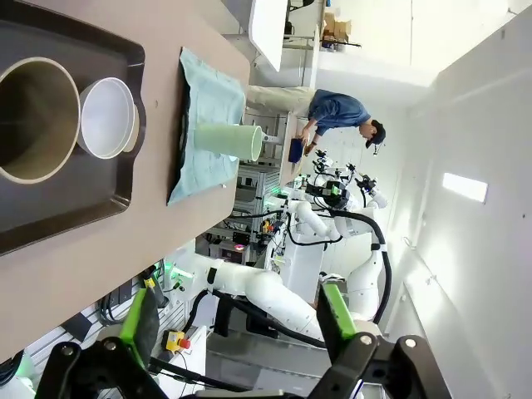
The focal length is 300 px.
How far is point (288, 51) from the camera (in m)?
3.79
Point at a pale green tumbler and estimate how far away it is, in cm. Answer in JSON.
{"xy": [237, 140], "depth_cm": 69.4}
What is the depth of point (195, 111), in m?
0.71
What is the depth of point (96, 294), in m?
0.48
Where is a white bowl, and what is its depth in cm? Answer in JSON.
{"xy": [108, 107], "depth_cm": 39.9}
